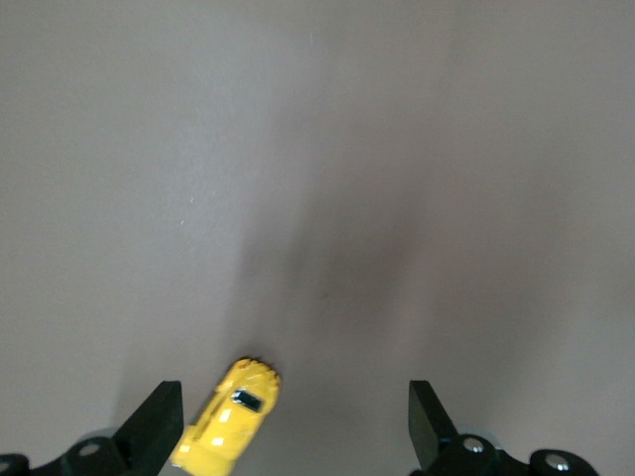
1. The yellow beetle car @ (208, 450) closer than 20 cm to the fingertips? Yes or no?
yes
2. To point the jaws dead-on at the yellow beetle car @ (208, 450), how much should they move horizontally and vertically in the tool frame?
7.1 cm left; 9.9 cm down
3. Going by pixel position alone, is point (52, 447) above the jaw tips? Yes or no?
no
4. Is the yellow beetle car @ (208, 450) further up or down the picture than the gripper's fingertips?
down
